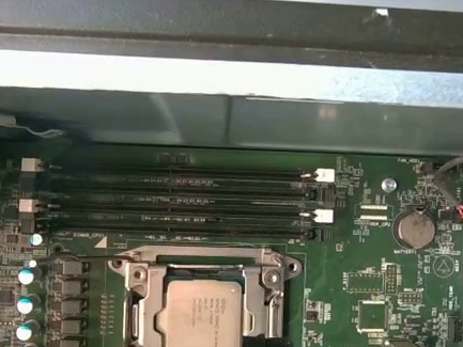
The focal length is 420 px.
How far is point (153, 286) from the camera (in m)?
0.221
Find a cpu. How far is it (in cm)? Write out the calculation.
Position in the image: (203, 320)
Edges: (156, 321), (241, 321)
Apparent size = 241 - 156 = 85 px
Real size ~ 4.5 cm
Distance from the camera = focal length * real size / apparent size = 420 * 4.5 / 85 = 22.2 cm
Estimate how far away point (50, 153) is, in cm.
22.8
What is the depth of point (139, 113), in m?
0.179
